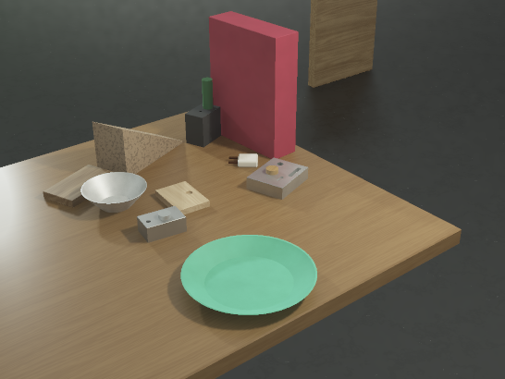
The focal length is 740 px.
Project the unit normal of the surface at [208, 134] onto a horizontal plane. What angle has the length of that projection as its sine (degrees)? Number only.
90
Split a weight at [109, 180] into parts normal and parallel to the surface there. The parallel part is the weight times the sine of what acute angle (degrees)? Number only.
51
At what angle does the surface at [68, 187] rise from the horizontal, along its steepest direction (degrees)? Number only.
0
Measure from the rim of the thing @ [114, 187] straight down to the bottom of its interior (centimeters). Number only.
3
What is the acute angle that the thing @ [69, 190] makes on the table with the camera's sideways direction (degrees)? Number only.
60
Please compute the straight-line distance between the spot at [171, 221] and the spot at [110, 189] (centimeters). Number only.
18
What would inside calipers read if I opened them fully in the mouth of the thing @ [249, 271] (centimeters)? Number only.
19
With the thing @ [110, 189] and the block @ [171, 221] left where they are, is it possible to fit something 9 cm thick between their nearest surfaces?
No.
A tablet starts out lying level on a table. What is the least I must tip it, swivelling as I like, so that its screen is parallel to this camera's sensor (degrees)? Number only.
61
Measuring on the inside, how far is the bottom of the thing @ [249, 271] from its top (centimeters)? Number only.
2
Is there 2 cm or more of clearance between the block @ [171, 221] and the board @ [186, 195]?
No.
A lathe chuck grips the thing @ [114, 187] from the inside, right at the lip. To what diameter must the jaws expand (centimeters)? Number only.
11
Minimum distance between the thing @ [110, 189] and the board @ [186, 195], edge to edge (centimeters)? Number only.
3
